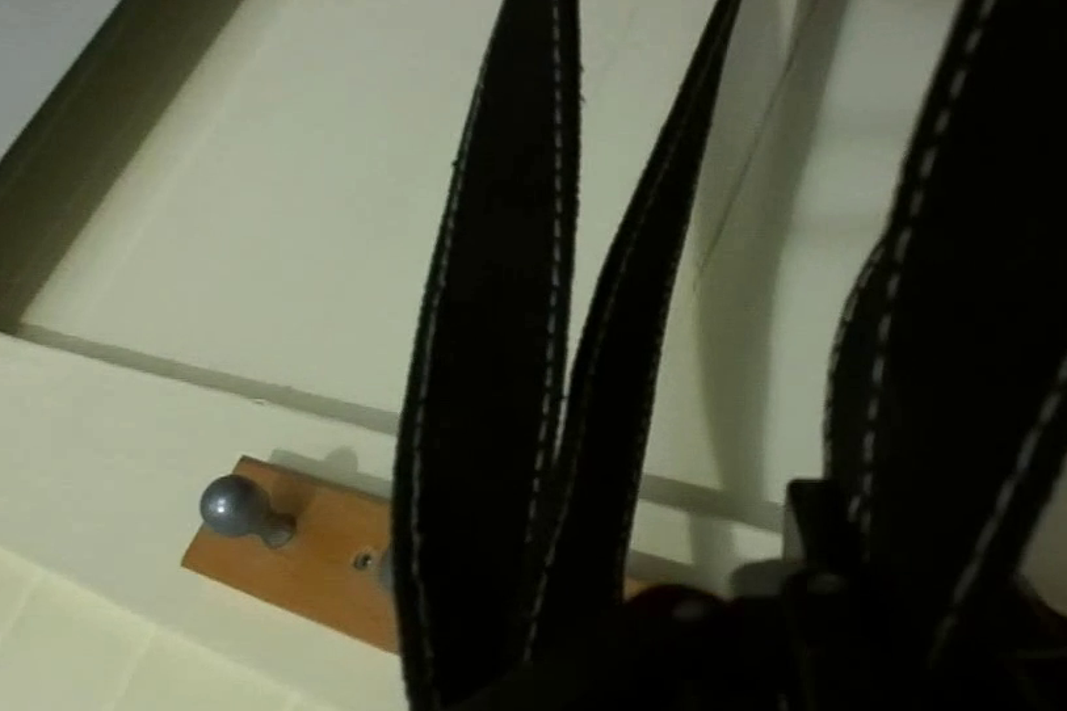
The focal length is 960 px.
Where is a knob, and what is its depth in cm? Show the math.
Pixel: (236, 512)
Opposite edges: (205, 492), (291, 535)
Size in pixels = sqrt((291 - 205)^2 + (535 - 492)^2) = 96 px
Real size: about 3.0 cm
Depth = focal length * real size / size in pixels = 960 * 3.0 / 96 = 30.0 cm
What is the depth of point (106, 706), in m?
0.36
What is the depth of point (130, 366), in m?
0.45
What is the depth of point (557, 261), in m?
0.16
